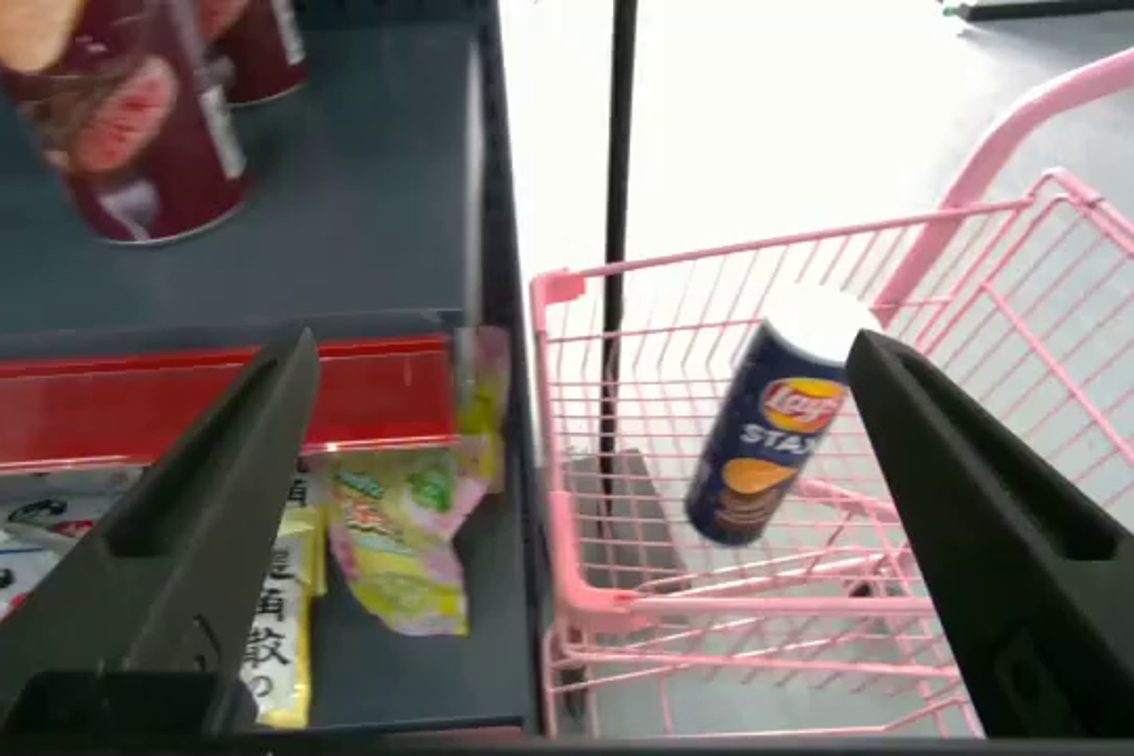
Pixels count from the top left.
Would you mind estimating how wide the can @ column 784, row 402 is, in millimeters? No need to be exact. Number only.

59

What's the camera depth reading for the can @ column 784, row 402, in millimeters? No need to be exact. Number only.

398

